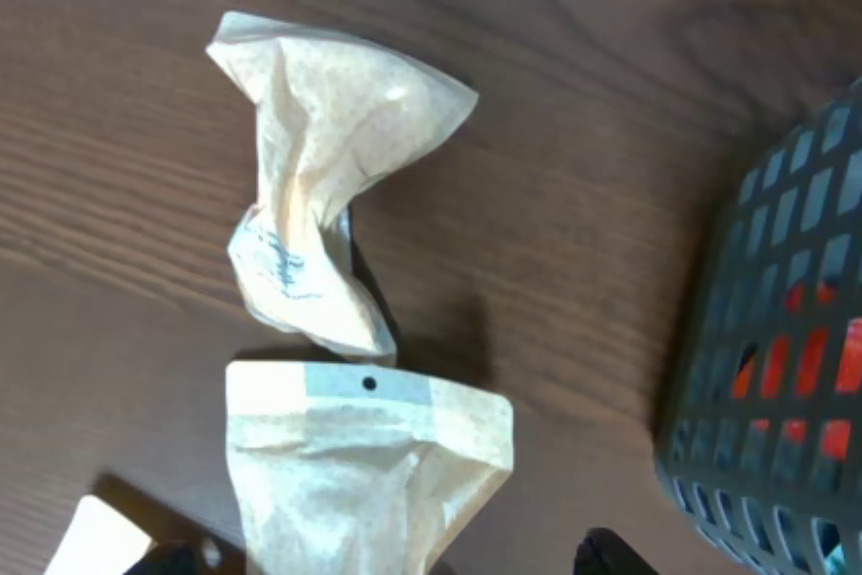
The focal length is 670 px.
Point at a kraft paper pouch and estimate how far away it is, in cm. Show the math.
Position in the image: (360, 107)
Endpoints: (261, 322), (354, 37)
Size in pixels = √((354 - 261)² + (322 - 37)²) = 300 px
Physical size ≈ 15.9 cm
Distance = focal length × physical size / size in pixels = 670 × 15.9 / 300 = 35.5 cm
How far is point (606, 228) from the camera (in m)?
0.391
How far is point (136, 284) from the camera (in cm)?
37.9
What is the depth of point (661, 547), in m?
0.375
